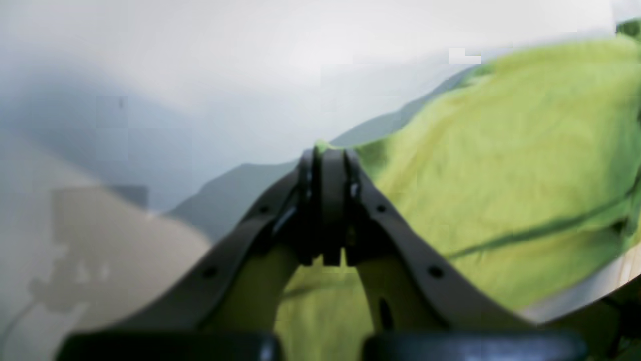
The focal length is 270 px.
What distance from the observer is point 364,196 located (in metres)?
0.091

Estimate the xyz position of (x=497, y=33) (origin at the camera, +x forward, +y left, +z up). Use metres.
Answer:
(0.226, -0.144, 0.126)

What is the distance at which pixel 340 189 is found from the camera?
0.099 metres

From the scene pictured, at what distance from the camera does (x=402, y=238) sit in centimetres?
7.3

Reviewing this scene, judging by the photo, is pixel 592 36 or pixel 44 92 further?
pixel 592 36

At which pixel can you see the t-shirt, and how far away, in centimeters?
(516, 151), 23.2 centimeters

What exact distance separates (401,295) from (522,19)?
0.276 metres

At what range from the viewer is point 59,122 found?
167mm

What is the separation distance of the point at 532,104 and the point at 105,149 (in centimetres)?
32.7

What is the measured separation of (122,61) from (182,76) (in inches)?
1.36

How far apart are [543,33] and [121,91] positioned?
1.102ft

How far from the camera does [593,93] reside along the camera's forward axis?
0.241 metres

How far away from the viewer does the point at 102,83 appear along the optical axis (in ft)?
0.553

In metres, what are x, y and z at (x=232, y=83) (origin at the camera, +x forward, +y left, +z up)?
(0.187, 0.064, 0.069)

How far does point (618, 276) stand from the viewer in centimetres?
32.3

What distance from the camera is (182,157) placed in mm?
189

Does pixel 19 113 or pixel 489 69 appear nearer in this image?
pixel 19 113
